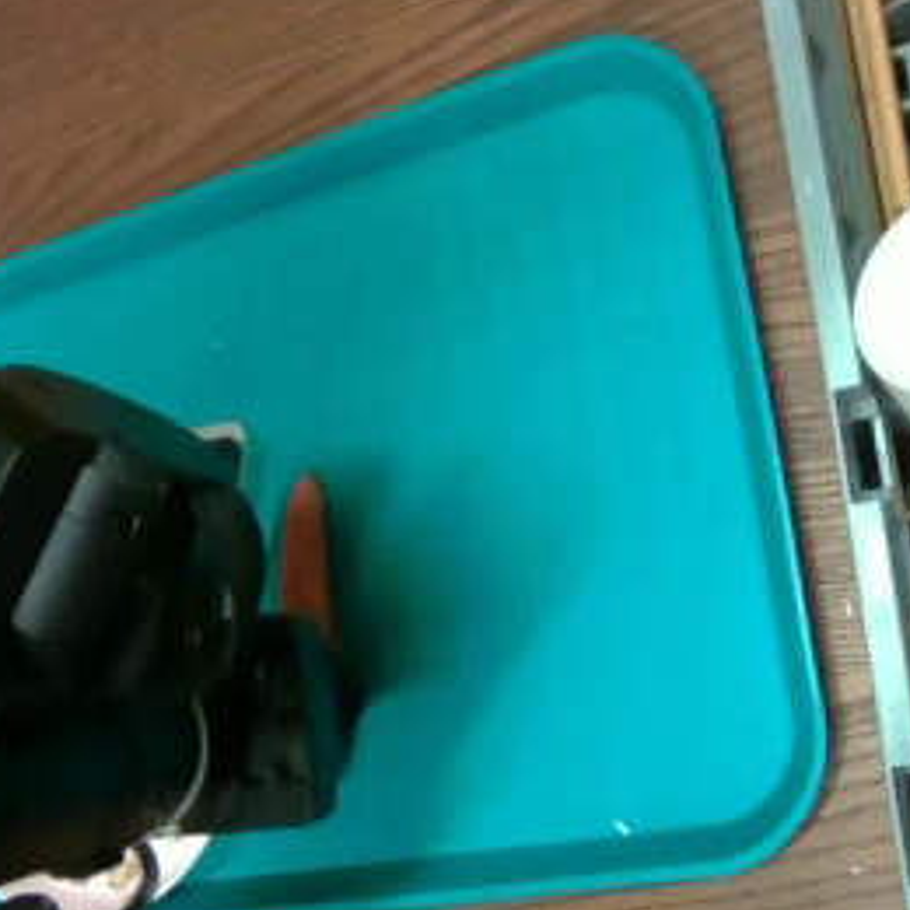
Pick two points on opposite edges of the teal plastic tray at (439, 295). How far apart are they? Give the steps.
Physical size ≈ 31.1 cm
Edges: (286, 155), (564, 892)
Size in pixels = √((564 − 286)² + (892 − 155)²) = 788 px
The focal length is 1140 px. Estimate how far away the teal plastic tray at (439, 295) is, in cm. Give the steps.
Depth = focal length × physical size / size in pixels = 1140 × 31.1 / 788 = 45.0 cm
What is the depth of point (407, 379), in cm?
45.0
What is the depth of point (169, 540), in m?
0.26
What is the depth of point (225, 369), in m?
0.48
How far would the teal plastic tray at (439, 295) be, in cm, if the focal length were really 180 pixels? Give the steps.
Depth = focal length × physical size / size in pixels = 180 × 31.1 / 788 = 7.1 cm
